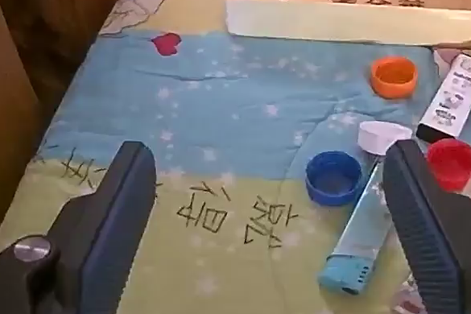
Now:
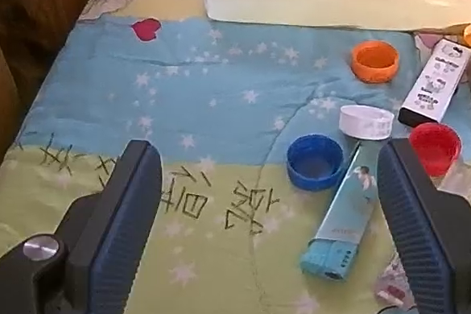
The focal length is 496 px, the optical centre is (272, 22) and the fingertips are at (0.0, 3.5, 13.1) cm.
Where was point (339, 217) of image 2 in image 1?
[357, 233]
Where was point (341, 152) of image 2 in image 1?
[360, 168]
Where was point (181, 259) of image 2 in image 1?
[203, 272]
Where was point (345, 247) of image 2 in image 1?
[363, 263]
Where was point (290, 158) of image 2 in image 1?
[309, 173]
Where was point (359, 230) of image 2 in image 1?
[376, 245]
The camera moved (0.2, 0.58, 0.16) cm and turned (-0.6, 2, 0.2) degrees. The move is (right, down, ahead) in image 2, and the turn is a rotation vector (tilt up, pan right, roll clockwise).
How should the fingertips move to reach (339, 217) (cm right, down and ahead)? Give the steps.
In image 1: (357, 233)
Lens distortion: too large to triangulate
Depth by eye ≈ 22.2 cm
Right of the camera ≈ 3.2 cm
Down from the camera ≈ 9.3 cm
From the fingertips = (right, down, depth) - fingertips = (3.2, 9.3, 22.2) - (0.0, 3.5, 13.1) = (3.2, 5.8, 9.1) cm
Is that point where the fingertips would close? no
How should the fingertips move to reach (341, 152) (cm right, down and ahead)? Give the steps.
In image 1: (360, 168)
Lens distortion: small
With the camera's turn undone = (360, 168) rotated by (0.6, -2, -0.2) degrees = (343, 161)
Disparity in y = 161 - 152 = 9 px, too small to triangulate
Depth by eye ≈ 25.3 cm
Right of the camera ≈ 3.7 cm
Down from the camera ≈ 6.8 cm
From the fingertips = (right, down, depth) - fingertips = (3.7, 6.8, 25.3) - (0.0, 3.5, 13.1) = (3.7, 3.3, 12.2) cm
Is that point where the fingertips would close? no
